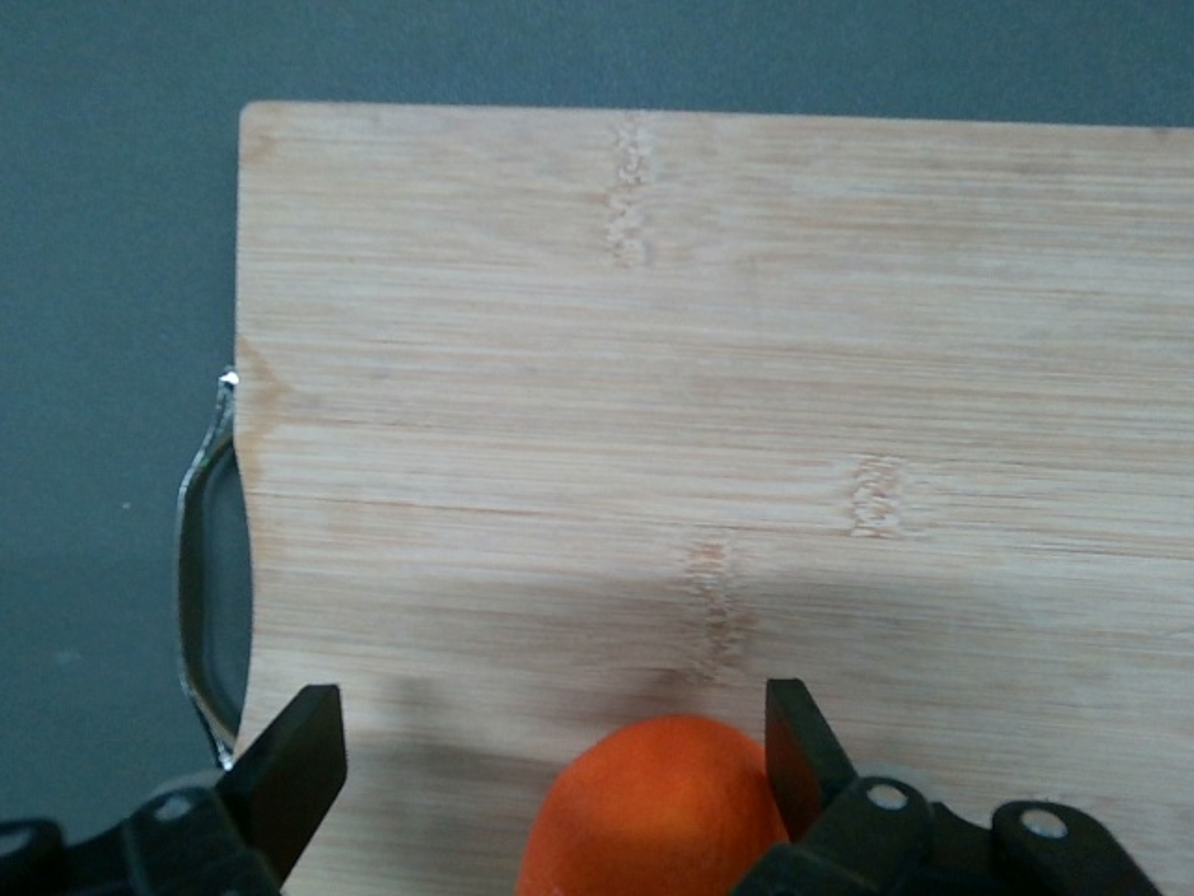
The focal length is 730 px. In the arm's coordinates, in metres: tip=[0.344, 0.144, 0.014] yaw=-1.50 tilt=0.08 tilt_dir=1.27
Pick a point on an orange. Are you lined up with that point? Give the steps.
Orange: at (653, 812)
Going straight down, the gripper lands at: (562, 714)
Gap right in the image: about 0.022 m
Gap up in the image: about -0.005 m
Image right, in the arm's axes = (cos(yaw), sin(yaw)) = (cos(-1.50), sin(-1.50)) = (0.071, -0.997)
Image up, in the arm's axes = (-sin(yaw), cos(yaw)) = (0.997, 0.071)
Move = gap right * image right + gap up * image up = 0.022 * (0.071, -0.997) + (-0.005) * (0.997, 0.071) = (-0.003, -0.022) m
New position = tip + move = (0.344, 0.144) + (-0.003, -0.022) = (0.341, 0.122) m
Length of the move = sqrt((-0.003)^2 + (-0.022)^2) = 0.022 m
Lined up (within 0.02 m)? 0.022 >= 0.02, so no
